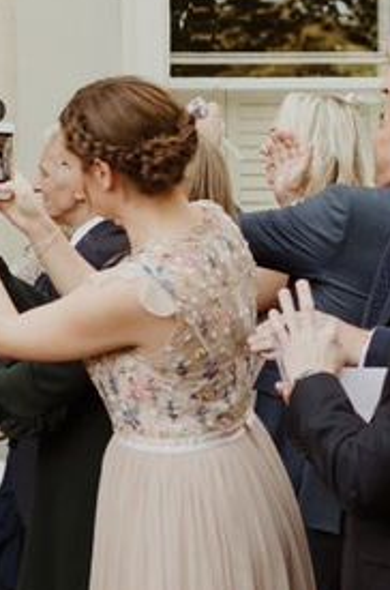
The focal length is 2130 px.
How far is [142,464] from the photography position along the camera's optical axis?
13.2ft

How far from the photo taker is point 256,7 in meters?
7.76

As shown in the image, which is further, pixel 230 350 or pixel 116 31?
pixel 116 31

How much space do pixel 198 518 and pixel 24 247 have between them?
116 inches

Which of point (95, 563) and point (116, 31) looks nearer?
point (95, 563)

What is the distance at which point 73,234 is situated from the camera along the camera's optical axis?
5.00m

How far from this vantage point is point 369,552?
3.36 m

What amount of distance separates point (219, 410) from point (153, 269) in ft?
1.05

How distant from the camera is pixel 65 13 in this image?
743 centimetres

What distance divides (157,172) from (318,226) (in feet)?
1.87

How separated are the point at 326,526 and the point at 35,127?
3157 millimetres

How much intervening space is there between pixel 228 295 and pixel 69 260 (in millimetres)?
480

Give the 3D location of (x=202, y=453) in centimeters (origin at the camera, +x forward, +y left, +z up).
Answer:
(401, -1, -30)

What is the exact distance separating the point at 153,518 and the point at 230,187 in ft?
3.19

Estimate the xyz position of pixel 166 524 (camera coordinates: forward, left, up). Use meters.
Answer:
(3.97, 0.05, -0.42)

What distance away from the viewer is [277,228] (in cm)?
444

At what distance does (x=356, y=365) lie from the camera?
366 centimetres

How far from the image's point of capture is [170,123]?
13.1 ft

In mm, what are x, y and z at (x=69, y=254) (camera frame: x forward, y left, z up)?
(4326, 254, 82)

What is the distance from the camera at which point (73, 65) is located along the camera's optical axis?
7.45 meters
